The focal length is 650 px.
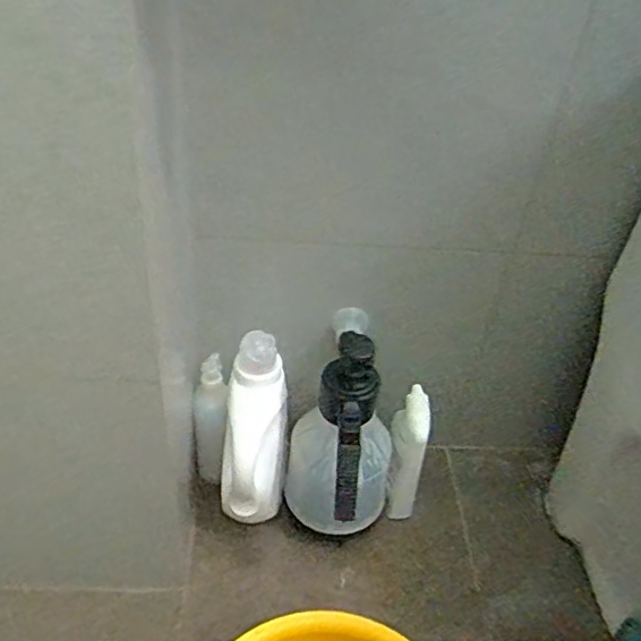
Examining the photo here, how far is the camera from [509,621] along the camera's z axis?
2.880 ft

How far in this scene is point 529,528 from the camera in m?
0.964

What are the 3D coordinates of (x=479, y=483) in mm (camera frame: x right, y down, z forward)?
(248, 253, 1004)

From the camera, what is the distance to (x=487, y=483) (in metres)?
1.001

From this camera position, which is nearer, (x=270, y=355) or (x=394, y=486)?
(x=270, y=355)

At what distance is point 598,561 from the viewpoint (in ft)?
3.054

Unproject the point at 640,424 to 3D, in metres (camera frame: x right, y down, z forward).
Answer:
(0.394, 0.128, 0.795)

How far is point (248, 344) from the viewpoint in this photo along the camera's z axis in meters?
0.794

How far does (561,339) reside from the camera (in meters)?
0.883

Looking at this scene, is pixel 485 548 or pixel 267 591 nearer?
pixel 267 591

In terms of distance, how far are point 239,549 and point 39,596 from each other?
0.255 meters

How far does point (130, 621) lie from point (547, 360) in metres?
0.652

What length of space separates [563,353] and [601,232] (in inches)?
7.19

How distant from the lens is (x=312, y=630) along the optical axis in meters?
0.716

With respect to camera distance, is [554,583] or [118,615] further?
[554,583]

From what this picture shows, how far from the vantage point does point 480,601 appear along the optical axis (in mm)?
891

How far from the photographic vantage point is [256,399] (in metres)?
0.815

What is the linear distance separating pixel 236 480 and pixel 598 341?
1.653 ft

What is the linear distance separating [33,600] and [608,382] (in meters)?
0.784

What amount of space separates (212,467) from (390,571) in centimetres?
28.8

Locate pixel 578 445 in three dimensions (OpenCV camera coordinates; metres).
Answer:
(0.365, 0.177, 0.915)
